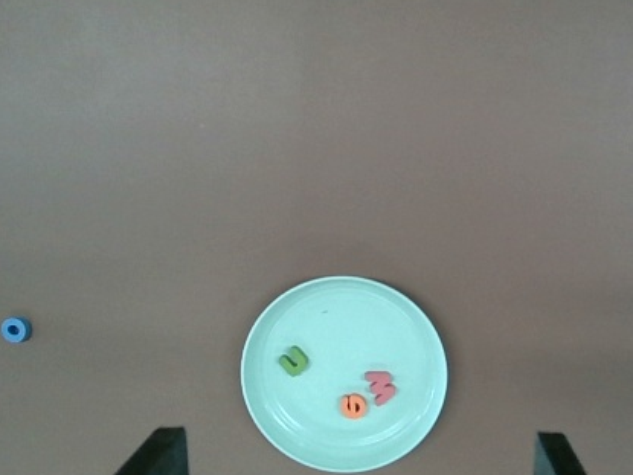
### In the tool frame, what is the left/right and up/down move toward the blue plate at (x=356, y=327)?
Left 33 mm / down 83 mm.

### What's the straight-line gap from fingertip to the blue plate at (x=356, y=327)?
416 mm.

